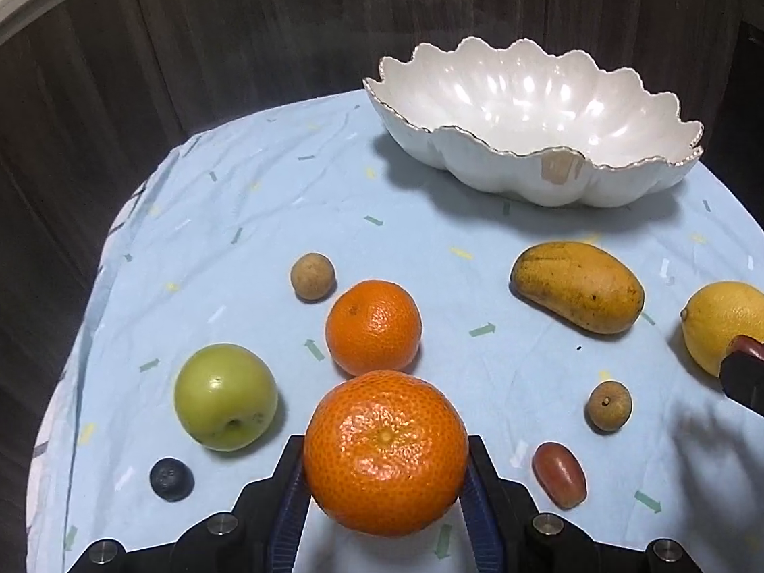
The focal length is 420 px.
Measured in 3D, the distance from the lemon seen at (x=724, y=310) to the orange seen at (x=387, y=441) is 18.6 cm.
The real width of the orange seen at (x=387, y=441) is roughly 4.0 cm.
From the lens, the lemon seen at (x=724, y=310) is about 15.6 cm away.
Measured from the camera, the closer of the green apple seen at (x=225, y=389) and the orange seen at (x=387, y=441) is the orange.
